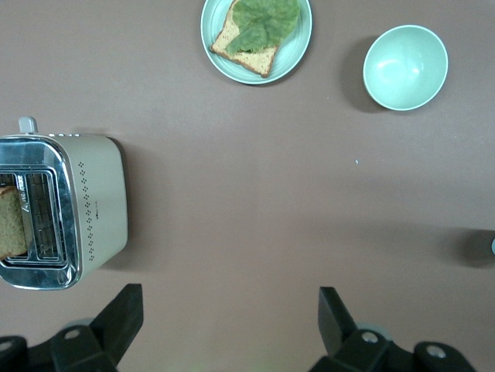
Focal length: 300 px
- in-plane offset from the gripper's centerline to the toaster at pixel column 66, row 210: Left by 28 cm, up by 0 cm
- fingertip approach offset of the toaster at pixel column 66, row 210: 30 cm
